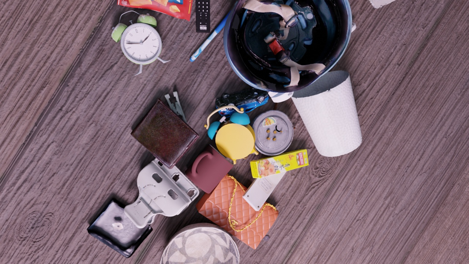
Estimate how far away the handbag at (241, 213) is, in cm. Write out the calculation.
Edges: (204, 194), (264, 237)
Actual size across the line of sight ≈ 17.4 cm
Size in pixels = √((264 - 204)² + (237 - 194)²) = 74 px
Focal length ≈ 340 px
Depth = focal length × actual size / size in pixels = 340 × 17.4 / 74 = 79.9 cm
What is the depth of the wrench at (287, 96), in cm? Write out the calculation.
Edges: (271, 98), (355, 28)
Actual size across the line of sight ≈ 25.3 cm
Size in pixels = √((355 - 271)² + (98 - 28)²) = 109 px
Depth = focal length × actual size / size in pixels = 340 × 25.3 / 109 = 78.9 cm
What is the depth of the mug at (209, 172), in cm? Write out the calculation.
Edges: (222, 154), (195, 185)
Actual size across the line of sight ≈ 8.8 cm
Size in pixels = √((222 - 195)² + (185 - 154)²) = 41 px
Depth = focal length × actual size / size in pixels = 340 × 8.8 / 41 = 73.0 cm
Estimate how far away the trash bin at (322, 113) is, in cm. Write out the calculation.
Edges: (316, 80), (352, 151)
Actual size across the line of sight ≈ 18.2 cm
Size in pixels = √((352 - 316)² + (151 - 80)²) = 80 px
Depth = focal length × actual size / size in pixels = 340 × 18.2 / 80 = 77.3 cm
